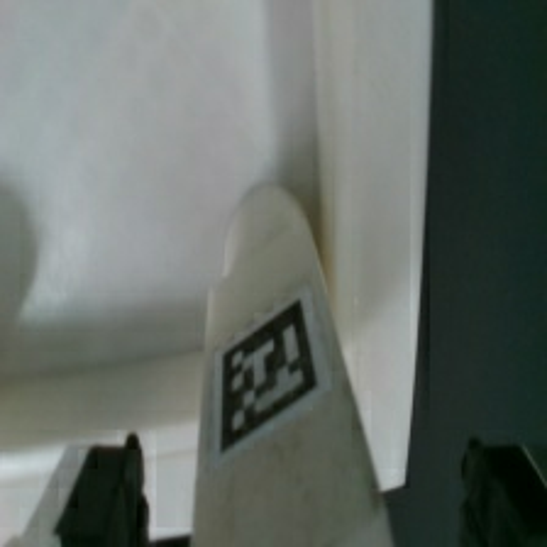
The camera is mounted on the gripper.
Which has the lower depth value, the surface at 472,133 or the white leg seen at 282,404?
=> The white leg seen at 282,404 is nearer the lens.
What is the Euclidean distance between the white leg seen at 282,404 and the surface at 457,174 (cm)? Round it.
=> approx 10 cm
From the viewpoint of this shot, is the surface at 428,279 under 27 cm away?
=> yes
